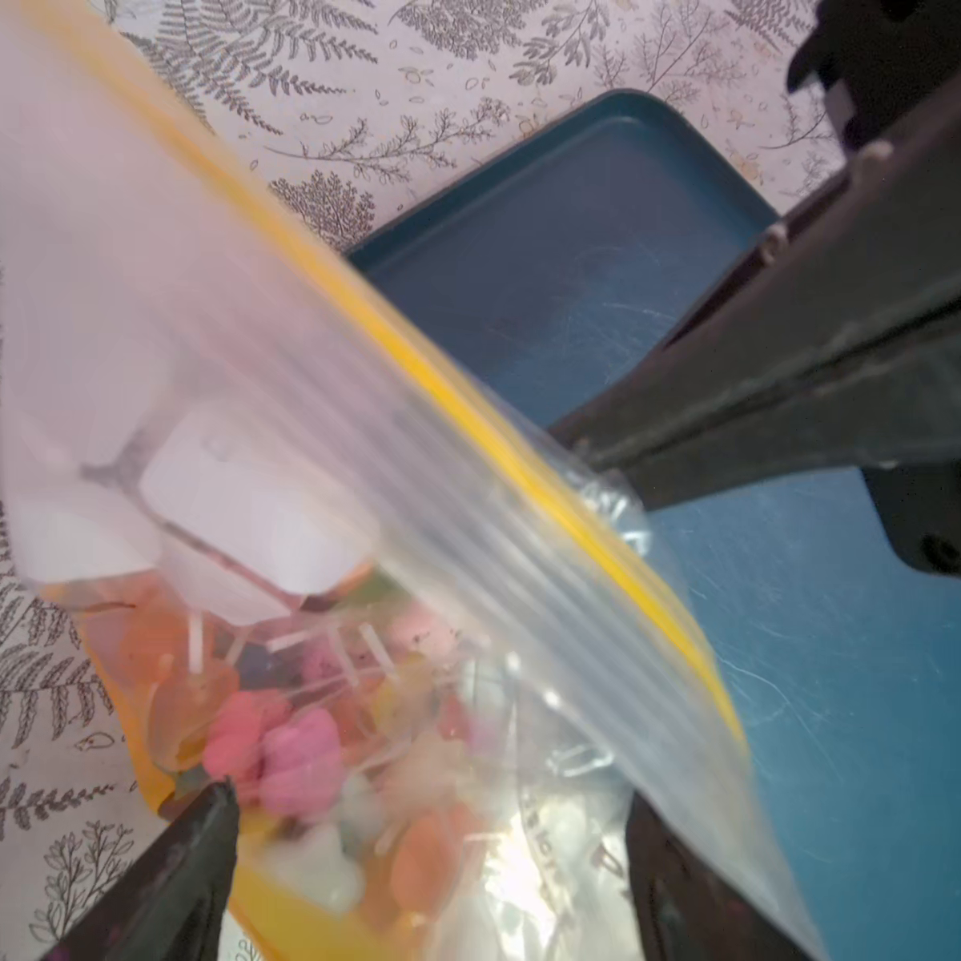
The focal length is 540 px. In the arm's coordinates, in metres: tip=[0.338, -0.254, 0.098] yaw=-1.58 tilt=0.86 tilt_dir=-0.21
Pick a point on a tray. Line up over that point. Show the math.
Tray: at (894, 666)
Spot straight below the gripper: (379, 764)
Gap right in the picture ≈ 0.218 m
Gap up in the picture ≈ 0.030 m
Picture right, in the arm's axes = (cos(yaw), sin(yaw)) = (cos(-1.58), sin(-1.58)) = (-0.009, -1.000)
Picture up, in the arm's axes = (-sin(yaw), cos(yaw)) = (1.000, -0.009)
Move = gap right × picture right + gap up × picture up = 0.218 × (-0.009, -1.000) + 0.030 × (1.000, -0.009) = (0.028, -0.218) m
Goal = tip + move = (0.338, -0.254) + (0.028, -0.218) = (0.366, -0.472) m
Length of the move = √(0.028² + (-0.218)²) = 0.220 m
Lined up to begin with (within 0.02 m)? 0.220 ≥ 0.02, so no
